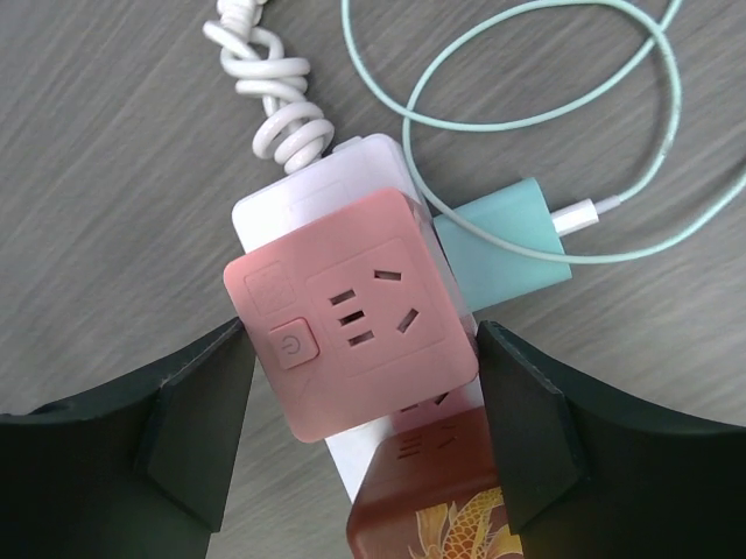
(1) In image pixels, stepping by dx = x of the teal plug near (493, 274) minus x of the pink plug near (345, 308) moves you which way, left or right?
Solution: right
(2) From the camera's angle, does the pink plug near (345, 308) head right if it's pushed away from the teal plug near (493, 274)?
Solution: no
